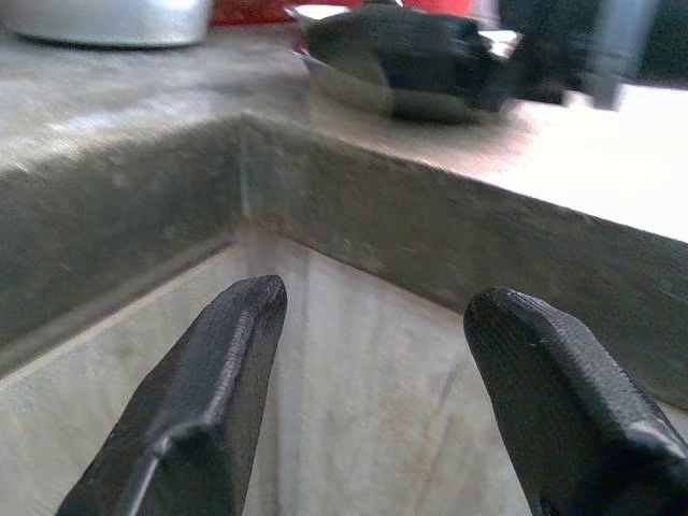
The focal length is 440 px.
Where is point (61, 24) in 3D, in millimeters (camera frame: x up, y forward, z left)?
(195, 367, 239)

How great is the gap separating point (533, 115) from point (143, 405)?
0.330 m

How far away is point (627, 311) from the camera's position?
19.1 centimetres

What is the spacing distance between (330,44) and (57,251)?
0.189 metres

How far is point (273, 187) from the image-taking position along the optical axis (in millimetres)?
276

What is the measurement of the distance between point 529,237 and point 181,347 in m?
0.172

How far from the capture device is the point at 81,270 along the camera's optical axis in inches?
8.25

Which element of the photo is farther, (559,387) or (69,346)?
(69,346)

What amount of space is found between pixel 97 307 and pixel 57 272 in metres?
0.033

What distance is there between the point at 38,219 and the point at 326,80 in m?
0.183

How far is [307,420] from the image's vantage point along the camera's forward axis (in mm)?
433

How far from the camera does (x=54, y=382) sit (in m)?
0.221

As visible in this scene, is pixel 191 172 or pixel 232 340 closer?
pixel 232 340

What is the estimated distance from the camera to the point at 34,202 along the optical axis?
7.11 inches

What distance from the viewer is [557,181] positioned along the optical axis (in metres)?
0.211

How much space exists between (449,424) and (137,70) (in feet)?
1.184

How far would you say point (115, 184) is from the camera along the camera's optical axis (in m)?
0.209

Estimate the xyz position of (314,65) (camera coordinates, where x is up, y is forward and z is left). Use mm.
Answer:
(123, 281, 21)

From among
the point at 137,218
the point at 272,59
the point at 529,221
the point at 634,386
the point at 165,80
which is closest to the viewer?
the point at 634,386

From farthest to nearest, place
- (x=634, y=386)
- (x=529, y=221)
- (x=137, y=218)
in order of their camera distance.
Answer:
(x=137, y=218), (x=529, y=221), (x=634, y=386)

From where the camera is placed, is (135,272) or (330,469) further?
(330,469)

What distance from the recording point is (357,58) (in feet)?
0.850

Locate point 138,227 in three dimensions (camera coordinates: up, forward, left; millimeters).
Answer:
(15, 229, 110)
